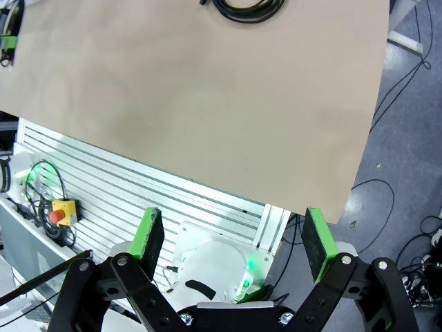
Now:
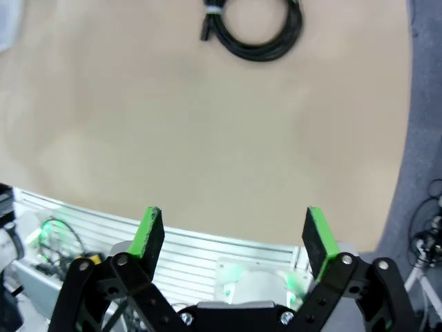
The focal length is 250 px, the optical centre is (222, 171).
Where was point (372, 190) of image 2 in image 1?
[336, 152]
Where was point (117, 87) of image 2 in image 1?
[126, 34]
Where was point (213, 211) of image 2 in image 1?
[179, 148]
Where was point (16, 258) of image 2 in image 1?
[1, 190]
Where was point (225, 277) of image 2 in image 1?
[186, 242]
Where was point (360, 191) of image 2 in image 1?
[323, 151]
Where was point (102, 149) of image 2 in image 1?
[101, 84]
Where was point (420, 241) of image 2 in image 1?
[406, 278]
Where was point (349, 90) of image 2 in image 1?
[319, 53]
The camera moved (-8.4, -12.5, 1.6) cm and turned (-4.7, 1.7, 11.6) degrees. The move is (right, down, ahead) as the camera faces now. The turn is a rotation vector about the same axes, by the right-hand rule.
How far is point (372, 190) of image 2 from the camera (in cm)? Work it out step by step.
Same point in image 1: (336, 152)
Lens distortion: too large to triangulate
Depth ≈ 34.7 cm
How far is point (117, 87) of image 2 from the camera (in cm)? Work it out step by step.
Same point in image 1: (126, 34)
Lens distortion: too large to triangulate
Depth ≈ 38.5 cm
